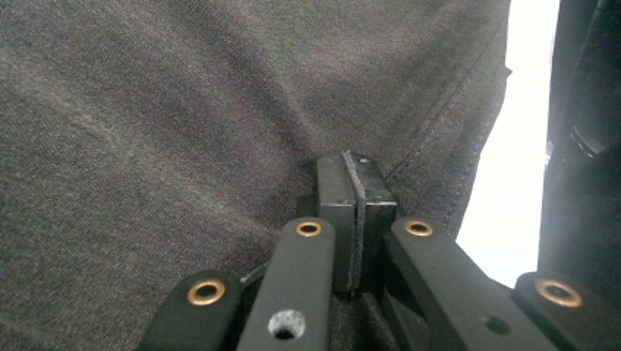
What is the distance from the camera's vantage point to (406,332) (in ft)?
0.217

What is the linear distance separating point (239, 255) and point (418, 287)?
2.32 inches

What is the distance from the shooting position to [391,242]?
2.95 inches

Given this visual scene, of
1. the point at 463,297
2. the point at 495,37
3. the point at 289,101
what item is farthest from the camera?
the point at 495,37

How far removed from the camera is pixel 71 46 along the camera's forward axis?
0.100m

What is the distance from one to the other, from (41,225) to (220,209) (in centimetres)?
4.8

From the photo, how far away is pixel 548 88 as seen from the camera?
20.9 cm

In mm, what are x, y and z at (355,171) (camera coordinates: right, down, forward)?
(14, -1, 100)

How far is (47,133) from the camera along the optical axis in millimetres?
91

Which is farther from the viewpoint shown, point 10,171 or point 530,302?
point 10,171

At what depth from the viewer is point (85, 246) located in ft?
0.292

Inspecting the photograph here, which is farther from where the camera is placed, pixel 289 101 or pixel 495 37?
pixel 495 37

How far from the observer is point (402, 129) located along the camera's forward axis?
15.4cm

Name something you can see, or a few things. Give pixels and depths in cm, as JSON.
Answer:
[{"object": "cloth", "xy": [183, 110], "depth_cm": 11.1}]

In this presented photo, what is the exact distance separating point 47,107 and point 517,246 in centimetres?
19.1

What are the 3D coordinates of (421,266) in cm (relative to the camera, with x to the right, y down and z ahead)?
(2.2, 1.8, 6.3)

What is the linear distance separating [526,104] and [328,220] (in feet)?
0.589

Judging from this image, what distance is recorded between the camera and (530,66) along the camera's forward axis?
0.698 ft
